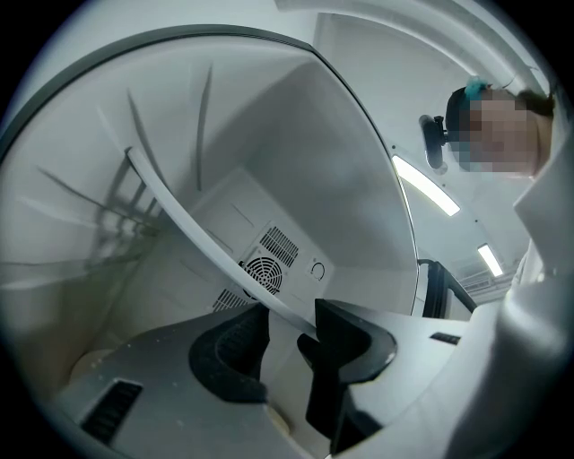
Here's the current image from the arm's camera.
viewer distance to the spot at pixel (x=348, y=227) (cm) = 22.7
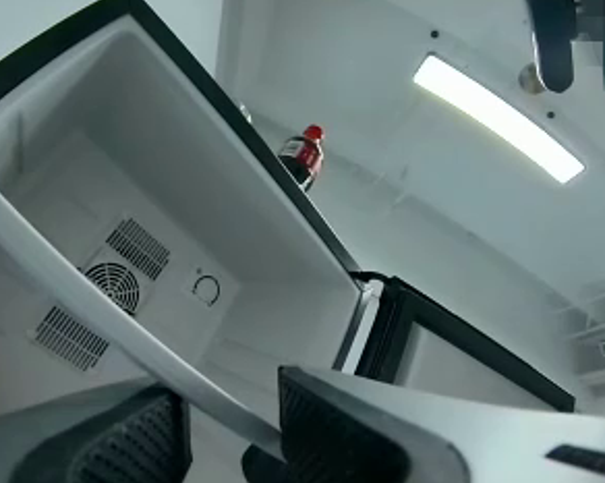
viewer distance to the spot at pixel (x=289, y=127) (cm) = 295.8
